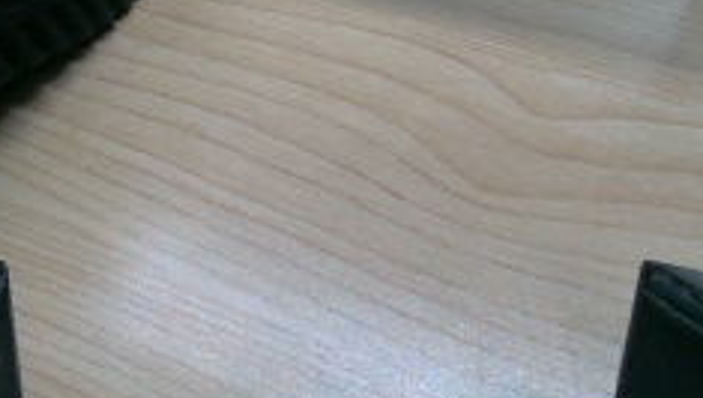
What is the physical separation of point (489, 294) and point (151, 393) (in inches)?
2.75

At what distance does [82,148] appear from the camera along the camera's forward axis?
16.1cm

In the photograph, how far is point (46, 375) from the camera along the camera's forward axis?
0.409ft

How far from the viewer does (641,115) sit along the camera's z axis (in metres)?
0.158

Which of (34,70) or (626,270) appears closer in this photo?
(626,270)

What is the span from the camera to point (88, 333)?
13.0 cm

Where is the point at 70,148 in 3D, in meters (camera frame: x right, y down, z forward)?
(-0.072, -0.013, 0.161)

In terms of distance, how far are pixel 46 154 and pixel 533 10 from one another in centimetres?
13.2

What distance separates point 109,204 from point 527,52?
0.109 metres

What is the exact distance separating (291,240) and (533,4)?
9.3cm

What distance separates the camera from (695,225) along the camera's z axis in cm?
14.0

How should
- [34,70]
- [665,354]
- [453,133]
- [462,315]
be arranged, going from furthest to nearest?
[34,70]
[453,133]
[462,315]
[665,354]

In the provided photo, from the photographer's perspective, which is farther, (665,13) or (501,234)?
(665,13)

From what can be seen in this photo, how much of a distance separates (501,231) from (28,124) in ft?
0.405

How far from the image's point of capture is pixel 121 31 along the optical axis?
18.6 centimetres

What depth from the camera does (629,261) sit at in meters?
0.136

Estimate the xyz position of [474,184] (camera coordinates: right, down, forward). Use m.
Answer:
(0.026, -0.003, 0.149)

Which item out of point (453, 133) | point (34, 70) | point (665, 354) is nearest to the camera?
point (665, 354)

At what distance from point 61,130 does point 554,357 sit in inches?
5.11

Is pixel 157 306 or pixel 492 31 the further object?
pixel 492 31

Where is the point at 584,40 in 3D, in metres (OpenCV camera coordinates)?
(0.056, -0.039, 0.173)

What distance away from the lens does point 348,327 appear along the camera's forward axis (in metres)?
0.129

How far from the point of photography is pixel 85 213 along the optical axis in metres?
0.148
